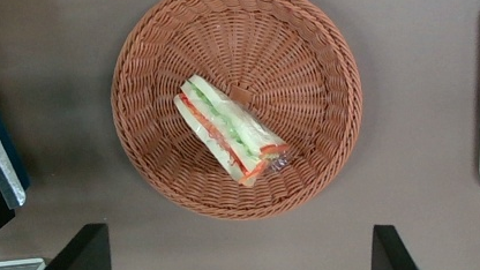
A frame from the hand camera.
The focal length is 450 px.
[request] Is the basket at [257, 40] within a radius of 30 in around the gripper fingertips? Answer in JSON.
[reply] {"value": true}
